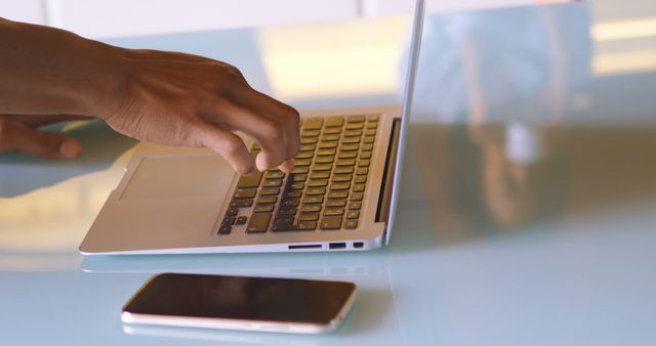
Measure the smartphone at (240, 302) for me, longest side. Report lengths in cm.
Maybe 13.3 cm.
